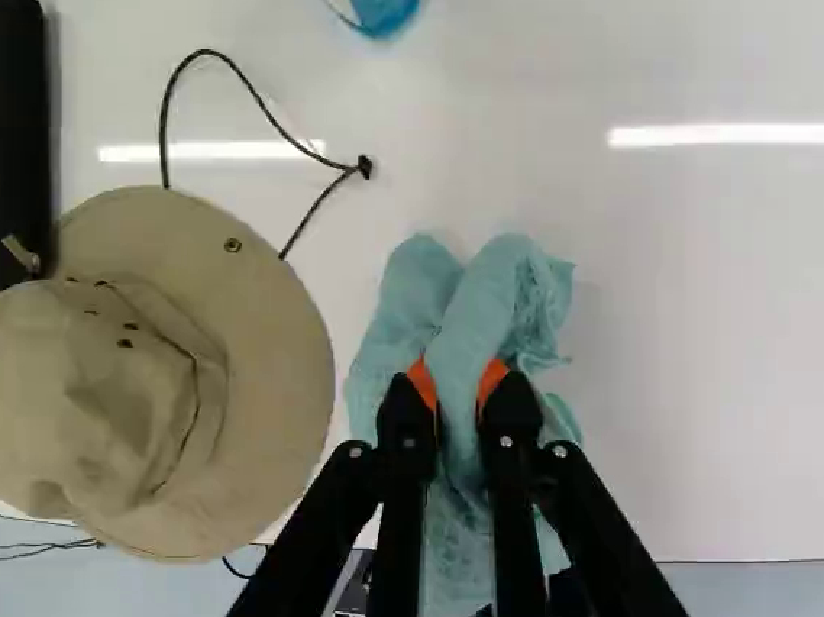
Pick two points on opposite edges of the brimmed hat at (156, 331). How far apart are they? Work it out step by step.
Physical size ~ 31.2 cm
Edge pixels: (156, 187), (156, 558)
Size in pixels = 558 - 187 = 371 px
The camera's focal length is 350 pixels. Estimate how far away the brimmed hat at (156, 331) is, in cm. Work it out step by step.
Distance = focal length * physical size / size in pixels = 350 * 31.2 / 371 = 29.4 cm
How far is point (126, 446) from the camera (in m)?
0.21
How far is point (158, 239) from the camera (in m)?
0.29
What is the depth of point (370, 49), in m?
0.27
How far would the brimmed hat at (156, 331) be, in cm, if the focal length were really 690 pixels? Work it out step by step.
Distance = focal length * physical size / size in pixels = 690 * 31.2 / 371 = 58.0 cm
